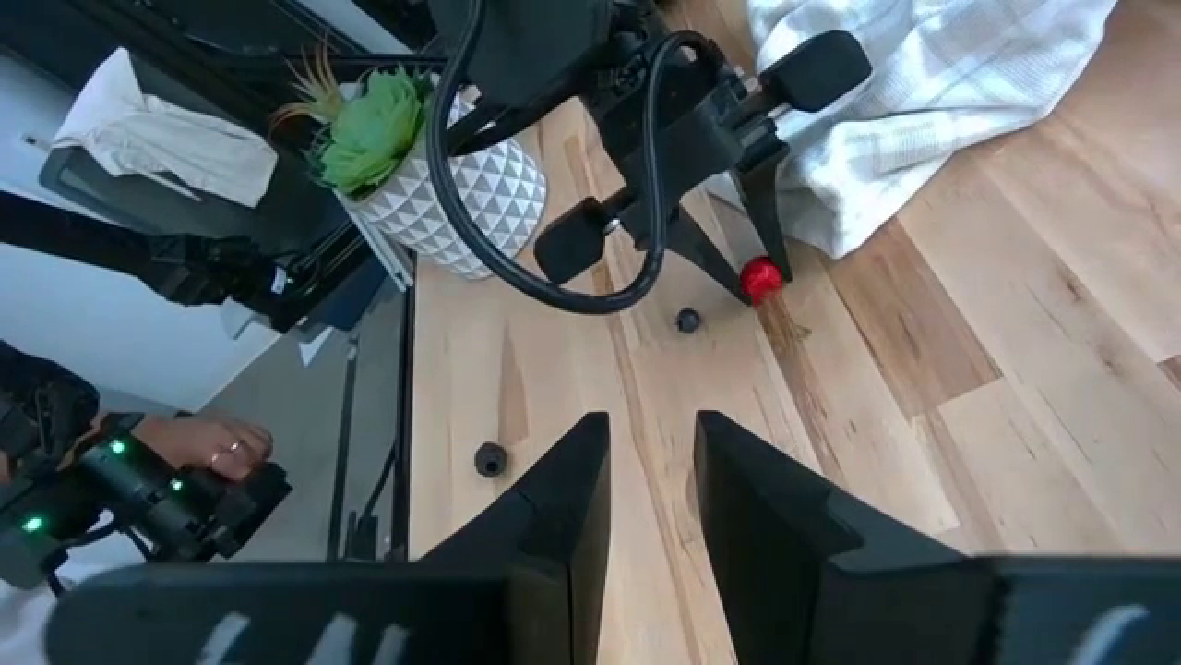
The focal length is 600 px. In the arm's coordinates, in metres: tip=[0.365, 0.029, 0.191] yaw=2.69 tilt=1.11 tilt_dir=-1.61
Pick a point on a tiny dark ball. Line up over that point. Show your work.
Tiny dark ball: at (489, 455)
Going straight down, the gripper lands at: (944, 602)
Offset right in the image ≈ -0.257 m
Offset up in the image ≈ 0.124 m
Image right, in the arm's axes = (cos(yaw), sin(yaw)) = (cos(2.69), sin(2.69)) = (-0.900, 0.436)
Image up, in the arm's axes = (-sin(yaw), cos(yaw)) = (-0.436, -0.900)
Move = offset right · image right + offset up · image up = -0.257 · (-0.900, 0.436) + 0.124 · (-0.436, -0.900) = (0.177, -0.224) m
Goal = tip + move = (0.365, 0.029) + (0.177, -0.224) = (0.542, -0.195) m
Distance to move = √(0.177² + (-0.224)²) = 0.285 m
Already lined up (within 0.02 m)? 0.285 ≥ 0.02, so no
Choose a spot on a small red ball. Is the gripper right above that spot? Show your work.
Small red ball: at (761, 276)
Going straight down, the gripper lands at: (944, 602)
Offset right in the image ≈ -0.038 m
Offset up in the image ≈ 0.170 m
Image right, in the arm's axes = (cos(yaw), sin(yaw)) = (cos(2.69), sin(2.69)) = (-0.900, 0.436)
Image up, in the arm's axes = (-sin(yaw), cos(yaw)) = (-0.436, -0.900)
Move = offset right · image right + offset up · image up = -0.038 · (-0.900, 0.436) + 0.170 · (-0.436, -0.900) = (-0.040, -0.170) m
Goal = tip + move = (0.365, 0.029) + (-0.040, -0.170) = (0.325, -0.141) m
Distance to move = √((-0.040)² + (-0.170)²) = 0.175 m
Lined up (within 0.02 m)? 0.175 ≥ 0.02, so no
